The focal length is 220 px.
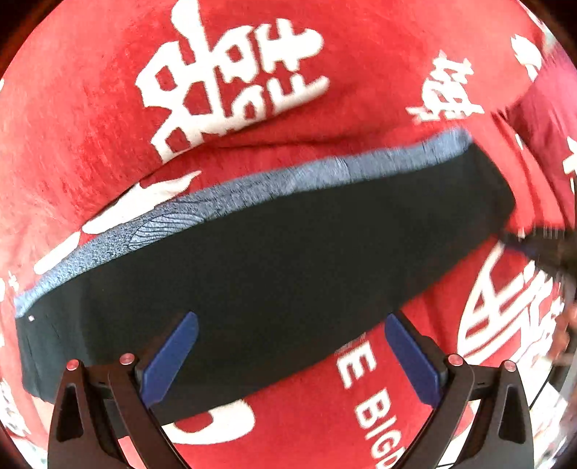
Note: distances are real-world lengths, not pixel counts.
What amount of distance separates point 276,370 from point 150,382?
0.13m

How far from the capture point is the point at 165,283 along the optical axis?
17.7cm

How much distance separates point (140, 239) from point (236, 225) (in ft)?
0.33

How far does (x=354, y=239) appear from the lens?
21.0 cm

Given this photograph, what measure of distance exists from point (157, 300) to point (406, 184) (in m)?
0.30

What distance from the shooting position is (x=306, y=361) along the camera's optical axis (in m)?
0.17

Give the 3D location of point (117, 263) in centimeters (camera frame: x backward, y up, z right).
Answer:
(-17.7, -2.7, -17.4)

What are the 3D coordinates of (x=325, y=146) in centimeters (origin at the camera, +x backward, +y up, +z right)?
(-23.9, 10.0, 4.2)

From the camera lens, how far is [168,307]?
0.556 ft

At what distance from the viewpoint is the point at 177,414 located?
0.14m

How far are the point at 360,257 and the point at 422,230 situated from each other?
0.298 feet

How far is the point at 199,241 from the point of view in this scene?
0.632 ft

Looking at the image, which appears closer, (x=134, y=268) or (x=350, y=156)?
(x=134, y=268)

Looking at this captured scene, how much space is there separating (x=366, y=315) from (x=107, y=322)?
0.26m

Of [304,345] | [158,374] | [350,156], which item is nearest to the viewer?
[158,374]

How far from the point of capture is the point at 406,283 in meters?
0.20

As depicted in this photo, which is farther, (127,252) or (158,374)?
(127,252)

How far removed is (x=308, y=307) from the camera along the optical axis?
0.18 meters

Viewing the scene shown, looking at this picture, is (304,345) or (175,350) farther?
(304,345)

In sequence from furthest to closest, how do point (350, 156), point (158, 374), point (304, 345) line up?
point (350, 156) → point (304, 345) → point (158, 374)

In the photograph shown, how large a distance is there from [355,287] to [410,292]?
6.5cm

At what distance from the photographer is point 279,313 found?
17.9 centimetres

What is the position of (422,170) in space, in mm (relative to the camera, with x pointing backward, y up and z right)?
(-254, 89, 181)
